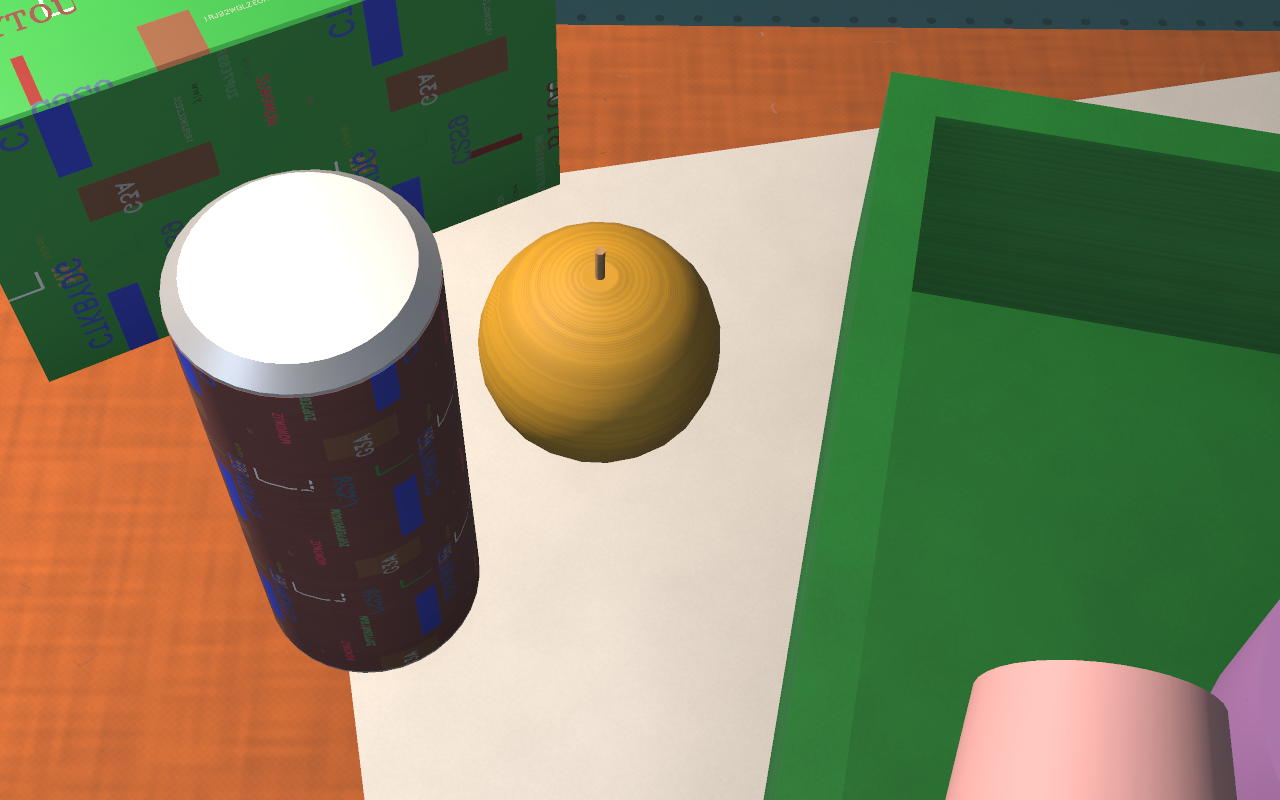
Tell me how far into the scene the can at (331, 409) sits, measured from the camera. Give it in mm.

About 311 millimeters

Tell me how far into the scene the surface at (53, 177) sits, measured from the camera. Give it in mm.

About 401 millimeters

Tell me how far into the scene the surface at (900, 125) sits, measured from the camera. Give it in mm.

About 416 millimeters

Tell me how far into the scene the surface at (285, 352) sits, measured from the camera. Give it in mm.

About 305 millimeters

